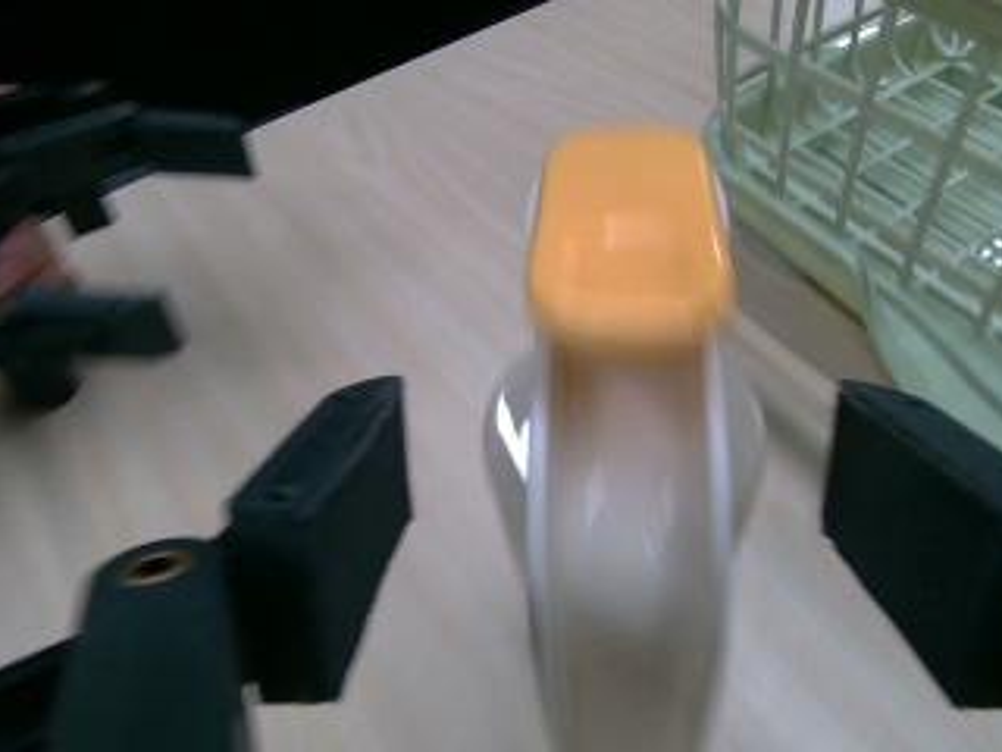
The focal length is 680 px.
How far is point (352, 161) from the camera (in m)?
0.381
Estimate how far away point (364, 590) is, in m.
0.080
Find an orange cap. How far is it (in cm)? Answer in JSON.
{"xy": [630, 274], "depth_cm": 8.3}
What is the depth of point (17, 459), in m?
0.276
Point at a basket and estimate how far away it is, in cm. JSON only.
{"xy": [962, 145], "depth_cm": 18.9}
